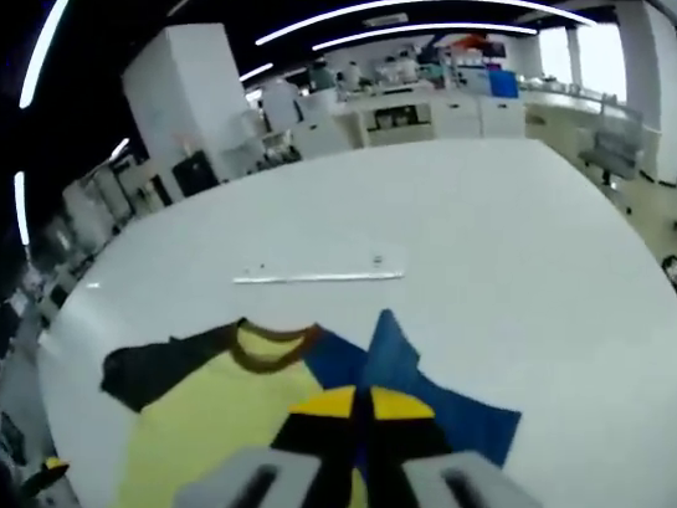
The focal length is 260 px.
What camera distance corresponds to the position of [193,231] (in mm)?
708

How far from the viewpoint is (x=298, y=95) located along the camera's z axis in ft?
6.57

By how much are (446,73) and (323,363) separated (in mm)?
5166

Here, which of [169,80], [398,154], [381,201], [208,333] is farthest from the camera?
[169,80]

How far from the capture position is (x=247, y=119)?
7.164 ft

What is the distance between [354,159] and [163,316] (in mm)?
640

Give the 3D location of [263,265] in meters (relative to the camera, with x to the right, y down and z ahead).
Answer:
(-0.129, 0.019, 0.440)

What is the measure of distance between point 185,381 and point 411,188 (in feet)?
1.70

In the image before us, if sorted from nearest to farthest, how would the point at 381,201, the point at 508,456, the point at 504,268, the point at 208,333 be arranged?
the point at 508,456 < the point at 504,268 < the point at 208,333 < the point at 381,201

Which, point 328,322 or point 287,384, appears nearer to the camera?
point 287,384

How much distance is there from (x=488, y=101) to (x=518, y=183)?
1.77 m

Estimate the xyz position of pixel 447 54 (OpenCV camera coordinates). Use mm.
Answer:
(2013, -3950, 3662)

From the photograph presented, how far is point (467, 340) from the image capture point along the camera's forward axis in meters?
0.23

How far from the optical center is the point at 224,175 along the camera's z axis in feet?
8.17

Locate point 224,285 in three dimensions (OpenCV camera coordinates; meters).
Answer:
(-0.204, 0.053, 0.433)

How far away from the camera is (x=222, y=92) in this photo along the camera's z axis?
2.44 m

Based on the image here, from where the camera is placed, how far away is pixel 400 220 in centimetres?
42.3

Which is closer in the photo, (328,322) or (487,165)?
(328,322)

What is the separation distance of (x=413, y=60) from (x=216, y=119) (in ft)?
12.91

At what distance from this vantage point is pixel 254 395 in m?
0.25

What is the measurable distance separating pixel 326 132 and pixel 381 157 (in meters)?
1.61

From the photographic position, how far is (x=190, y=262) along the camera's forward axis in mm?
549

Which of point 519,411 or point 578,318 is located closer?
point 519,411
